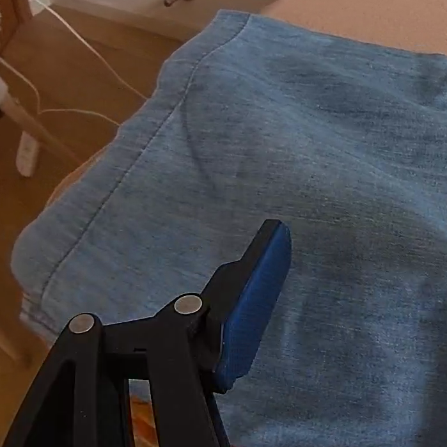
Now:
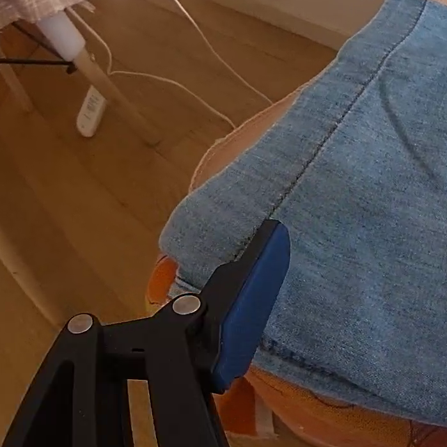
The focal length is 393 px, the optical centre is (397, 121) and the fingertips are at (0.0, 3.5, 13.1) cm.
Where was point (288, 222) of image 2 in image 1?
[92, 242]
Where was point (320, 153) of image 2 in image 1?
[123, 179]
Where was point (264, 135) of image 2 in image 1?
[89, 169]
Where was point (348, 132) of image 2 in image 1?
[150, 156]
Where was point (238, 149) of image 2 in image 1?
[71, 184]
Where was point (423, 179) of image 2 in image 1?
[206, 190]
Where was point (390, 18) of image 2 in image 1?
[211, 34]
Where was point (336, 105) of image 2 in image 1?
[143, 133]
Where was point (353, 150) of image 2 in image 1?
[151, 172]
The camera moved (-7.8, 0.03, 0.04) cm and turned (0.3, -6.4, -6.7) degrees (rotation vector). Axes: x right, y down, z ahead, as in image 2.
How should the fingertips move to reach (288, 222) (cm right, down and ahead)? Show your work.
In image 1: (92, 242)
Lens distortion: too large to triangulate
Estimated depth: about 13.3 cm
Right of the camera: about -3.9 cm
Down from the camera: about 3.6 cm
From the fingertips = (right, down, depth) - fingertips = (-3.9, 3.6, 13.3) - (0.0, 3.5, 13.1) = (-3.9, 0.1, 0.2) cm
Would the fingertips close on that exact spot? maybe
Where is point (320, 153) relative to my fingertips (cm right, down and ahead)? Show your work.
In image 1: (123, 179)
Lens distortion: too large to triangulate
Estimated depth: about 16.0 cm
Right of the camera = (x - centre x) * depth / focal length = (320 - 397) * 16.0 / 393 = -3.1 cm
Down from the camera = (y - centre y) * depth / focal length = (153 - 121) * 16.0 / 393 = 1.3 cm
From the fingertips = (right, down, depth) - fingertips = (-3.1, 1.3, 16.0) - (0.0, 3.5, 13.1) = (-3.1, -2.2, 2.9) cm
Would the fingertips close on that exact spot? no
